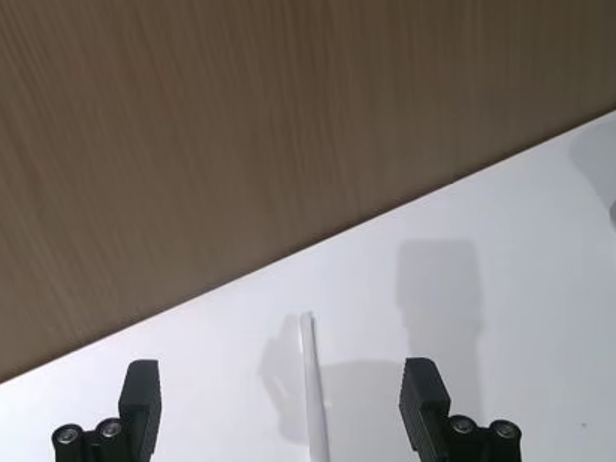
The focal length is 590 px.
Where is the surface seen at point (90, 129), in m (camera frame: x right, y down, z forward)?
(-0.129, -0.060, 0.343)

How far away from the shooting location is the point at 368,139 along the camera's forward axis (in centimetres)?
44.6

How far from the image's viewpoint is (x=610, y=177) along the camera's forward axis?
1.508 feet

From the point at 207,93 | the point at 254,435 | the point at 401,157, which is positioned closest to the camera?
the point at 254,435

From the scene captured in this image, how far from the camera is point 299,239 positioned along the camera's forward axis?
1.485ft

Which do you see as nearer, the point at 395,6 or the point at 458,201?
the point at 395,6

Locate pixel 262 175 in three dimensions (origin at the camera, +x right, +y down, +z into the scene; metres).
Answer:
(-0.032, -0.038, 0.414)

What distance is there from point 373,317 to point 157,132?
0.178m

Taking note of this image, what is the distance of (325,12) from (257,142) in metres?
0.093

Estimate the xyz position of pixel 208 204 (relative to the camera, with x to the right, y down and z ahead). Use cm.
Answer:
(-6.9, -1.8, 40.2)

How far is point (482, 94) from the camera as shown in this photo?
481mm

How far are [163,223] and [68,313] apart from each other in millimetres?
89

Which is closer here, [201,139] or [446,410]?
[446,410]

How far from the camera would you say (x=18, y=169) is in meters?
0.331

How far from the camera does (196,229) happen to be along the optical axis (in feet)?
1.331

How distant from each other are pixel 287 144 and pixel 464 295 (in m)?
0.155

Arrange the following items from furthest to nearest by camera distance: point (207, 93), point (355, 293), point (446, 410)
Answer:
point (355, 293) > point (207, 93) > point (446, 410)

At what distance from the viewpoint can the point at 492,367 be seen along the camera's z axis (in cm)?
32.6

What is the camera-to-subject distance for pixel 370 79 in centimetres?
42.5

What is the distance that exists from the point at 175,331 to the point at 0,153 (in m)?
0.158

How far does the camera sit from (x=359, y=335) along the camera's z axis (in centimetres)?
36.4

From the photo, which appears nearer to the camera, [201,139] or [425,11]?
[201,139]

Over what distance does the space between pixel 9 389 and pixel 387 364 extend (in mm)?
245
